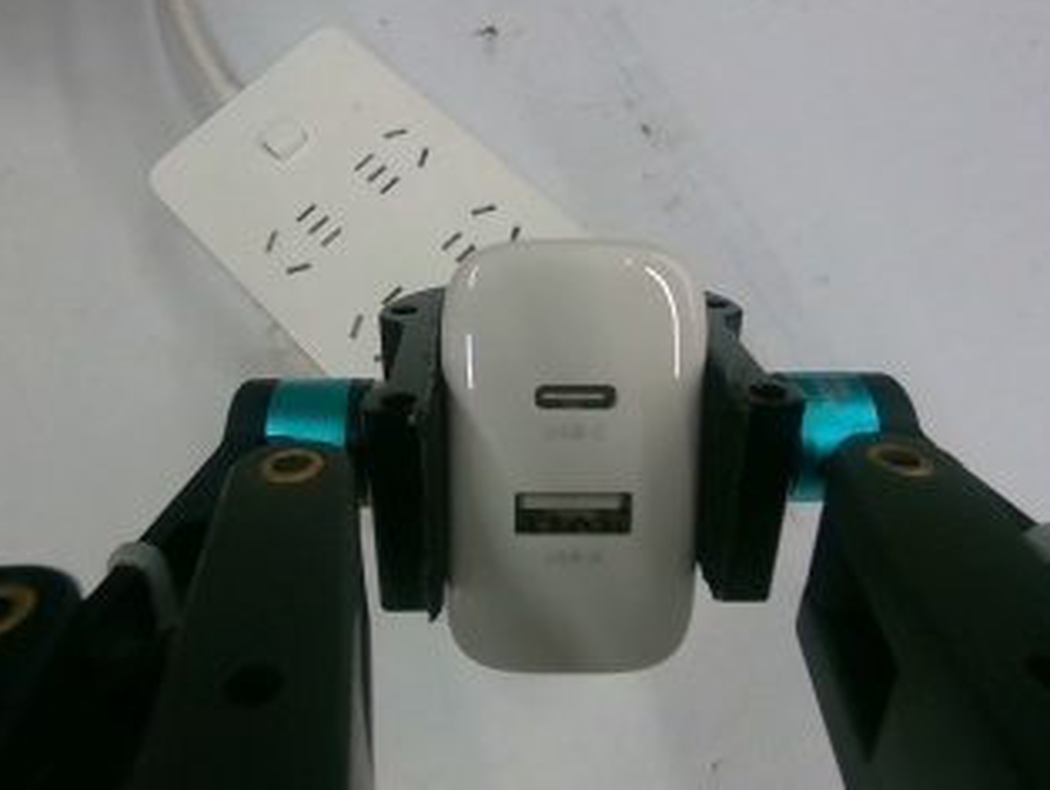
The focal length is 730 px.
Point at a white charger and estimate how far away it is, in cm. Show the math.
Pixel: (576, 312)
Endpoints: (573, 242), (573, 671)
Size in the image = 671 - 242 = 429 px
Real size: about 5.8 cm
Depth = focal length * real size / size in the image = 730 * 5.8 / 429 = 9.9 cm
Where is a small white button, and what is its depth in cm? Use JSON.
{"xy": [285, 138], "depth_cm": 24.0}
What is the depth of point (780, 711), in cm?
20.4
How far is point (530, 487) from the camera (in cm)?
9.5
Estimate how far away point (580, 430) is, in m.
0.09
